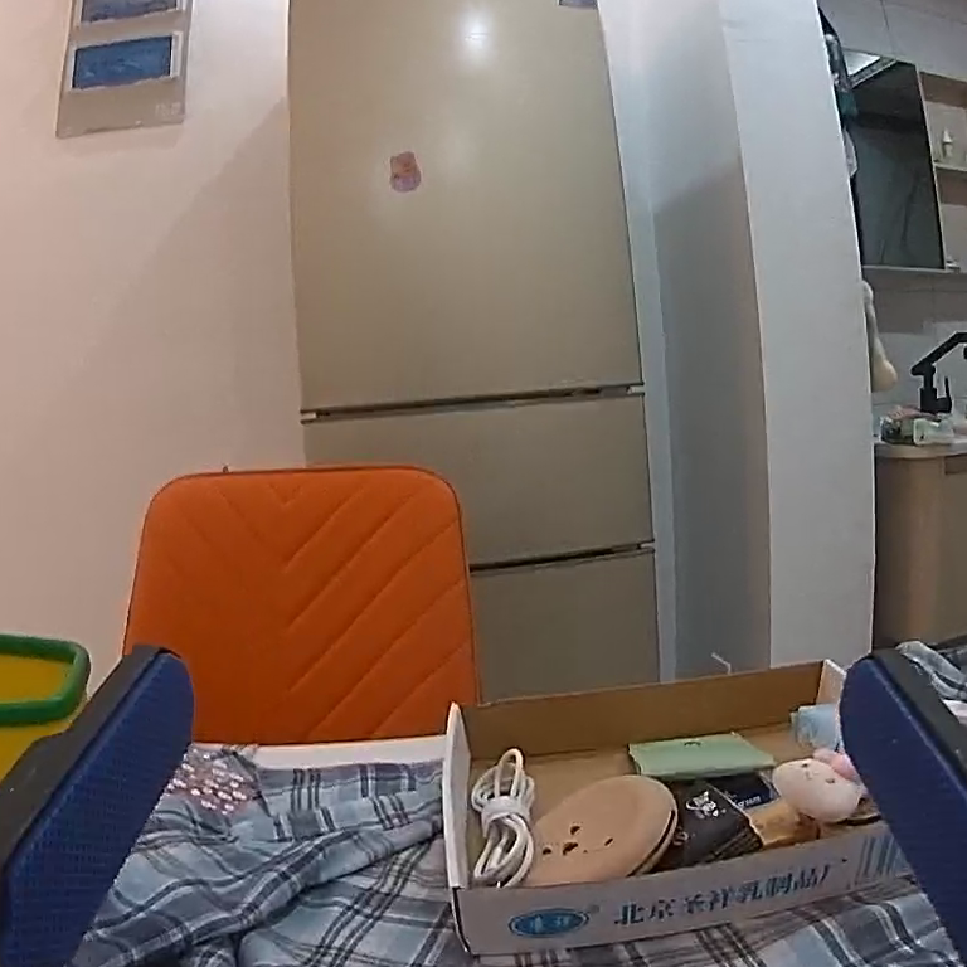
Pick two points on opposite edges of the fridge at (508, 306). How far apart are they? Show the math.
Physical span ≈ 50.9 cm
Edges: (298, 322), (633, 298)
Span in the image = √((633 − 298)² + (322 − 298)²) = 336 px
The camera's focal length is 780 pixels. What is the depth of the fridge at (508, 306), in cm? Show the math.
Distance = focal length × physical span ÷ span in the image = 780 × 50.9 ÷ 336 = 118.2 cm
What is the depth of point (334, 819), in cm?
38.1
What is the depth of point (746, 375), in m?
1.376
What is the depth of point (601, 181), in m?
1.173
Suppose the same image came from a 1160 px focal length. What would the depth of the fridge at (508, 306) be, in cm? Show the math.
Distance = focal length × physical span ÷ span in the image = 1160 × 50.9 ÷ 336 = 175.7 cm
